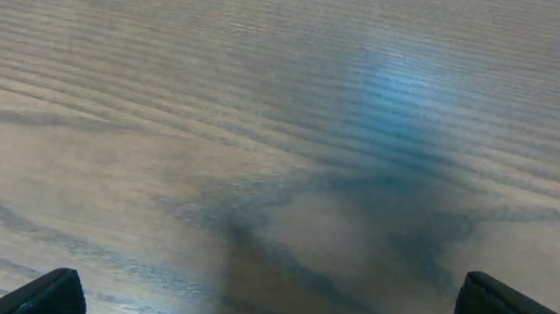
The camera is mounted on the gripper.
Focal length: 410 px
Quick check: how far is pixel (411, 179) from pixel (243, 172)? In cm, please. Answer in JSON. Answer: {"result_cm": 8.7}
What distance separates pixel (556, 160) from pixel (434, 225)? In cm, please. Answer in JSON. Answer: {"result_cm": 7.8}
How far apart are pixel (421, 298) and pixel (253, 34) in real space, point to point? In cm, please. Answer in JSON. Answer: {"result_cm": 17.2}
How far back from the lens is pixel (253, 34)? In cm, please. Answer in JSON. Answer: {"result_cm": 24.8}
Let me know the depth of pixel (411, 179). In cm, please. Answer in JSON. Answer: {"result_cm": 21.3}
